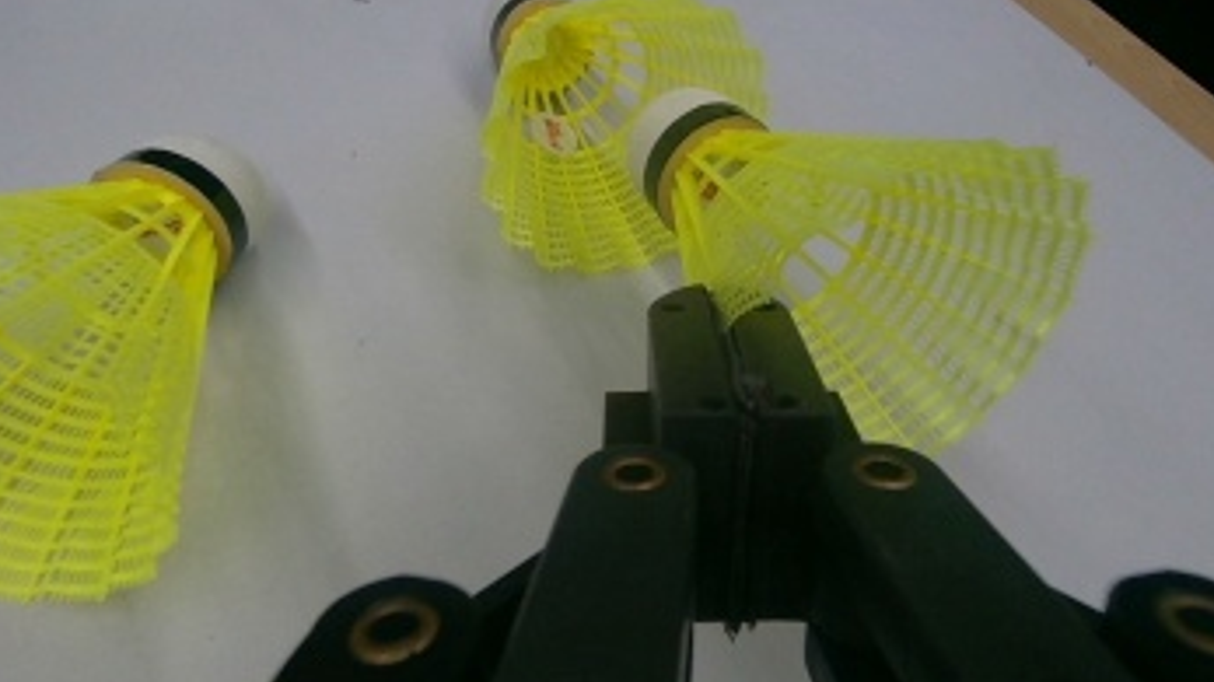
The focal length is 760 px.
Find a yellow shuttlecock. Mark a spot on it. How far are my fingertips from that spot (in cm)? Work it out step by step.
Where the fingertips would meet: pixel (706, 345), depth ~ 11.2 cm
Yellow shuttlecock: pixel (61, 274), depth ~ 13.0 cm
Ahead = object depth - fingertip depth = 13.0 - 11.2 = 1.8 cm
Right of the fingertips ~ -10.9 cm
Down from the fingertips ~ -1.1 cm
Straight-line distance = sqrt(ahead**2 + right**2 + down**2) = sqrt(1.8**2 + (-10.9)**2 + (-1.1)**2) = 11.1 cm
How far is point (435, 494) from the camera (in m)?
0.14
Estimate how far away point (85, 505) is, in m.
0.12
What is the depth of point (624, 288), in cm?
17.7
